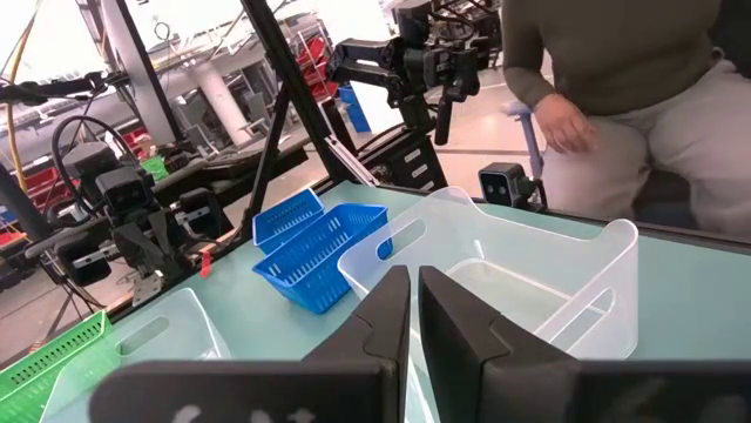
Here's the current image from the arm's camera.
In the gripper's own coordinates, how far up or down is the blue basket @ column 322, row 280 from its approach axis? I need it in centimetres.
15.5 cm down
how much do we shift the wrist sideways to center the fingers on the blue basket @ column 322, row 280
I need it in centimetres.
7.4 cm to the left
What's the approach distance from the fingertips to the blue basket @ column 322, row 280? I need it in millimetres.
274 mm
